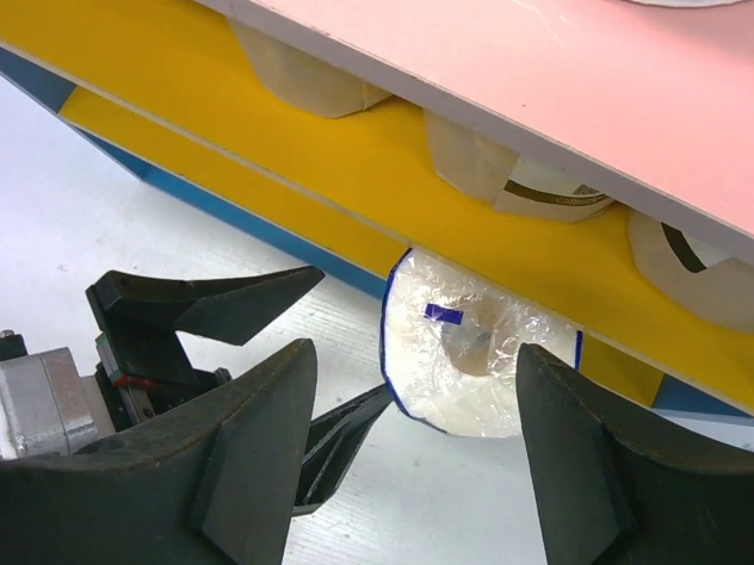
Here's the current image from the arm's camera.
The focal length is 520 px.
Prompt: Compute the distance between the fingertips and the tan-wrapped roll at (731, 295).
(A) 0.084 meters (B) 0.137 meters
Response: (B) 0.137 meters

